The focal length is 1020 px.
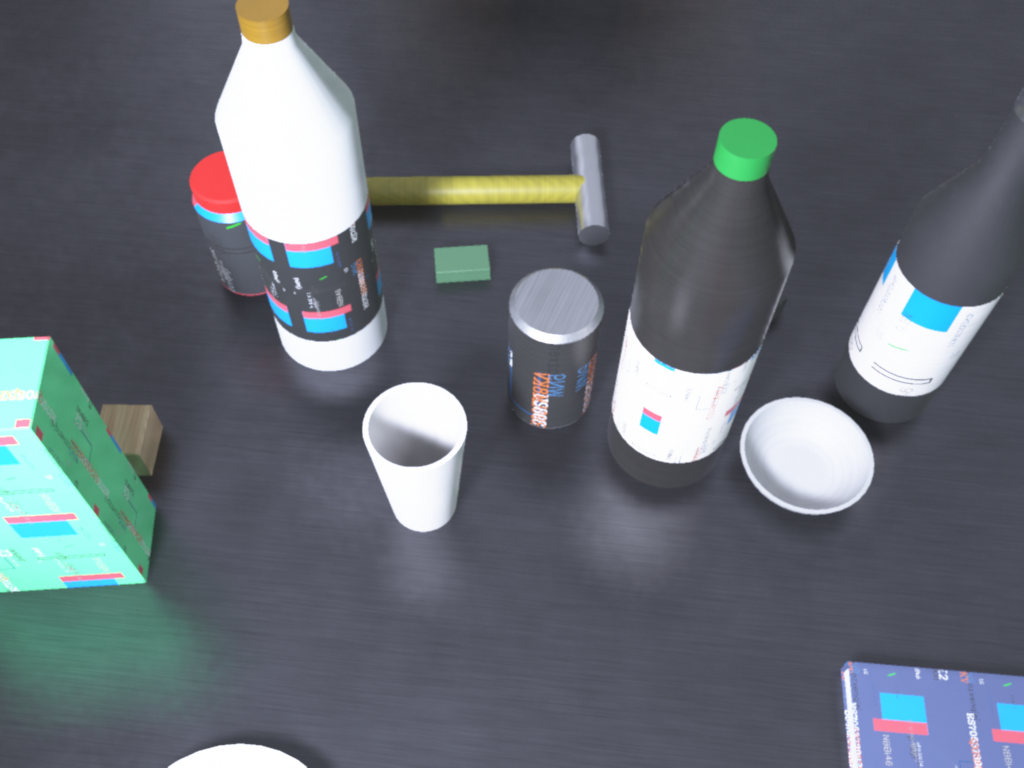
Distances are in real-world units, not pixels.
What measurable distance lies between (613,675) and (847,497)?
0.711 ft

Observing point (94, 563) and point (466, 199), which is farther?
point (466, 199)

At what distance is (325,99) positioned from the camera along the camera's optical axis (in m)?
0.62

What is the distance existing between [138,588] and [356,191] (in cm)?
31.7

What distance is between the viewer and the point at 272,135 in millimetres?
617

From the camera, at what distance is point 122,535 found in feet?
2.21

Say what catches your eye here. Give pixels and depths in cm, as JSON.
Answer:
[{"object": "cup", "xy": [416, 441], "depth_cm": 73.0}, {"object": "bowl", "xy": [806, 456], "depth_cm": 77.9}]

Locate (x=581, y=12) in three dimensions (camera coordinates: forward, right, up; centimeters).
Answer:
(106.8, 7.3, 38.9)

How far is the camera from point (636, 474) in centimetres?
76.5

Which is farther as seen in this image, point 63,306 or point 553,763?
point 63,306

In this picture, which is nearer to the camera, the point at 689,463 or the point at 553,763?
the point at 553,763

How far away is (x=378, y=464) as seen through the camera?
2.161 feet

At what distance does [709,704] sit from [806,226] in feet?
1.45

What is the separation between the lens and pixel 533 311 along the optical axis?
70.3 cm

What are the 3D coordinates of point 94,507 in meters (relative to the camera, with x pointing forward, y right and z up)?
(0.626, -0.256, -0.076)

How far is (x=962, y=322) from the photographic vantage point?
2.261ft

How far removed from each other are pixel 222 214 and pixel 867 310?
19.21 inches

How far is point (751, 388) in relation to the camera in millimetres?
816
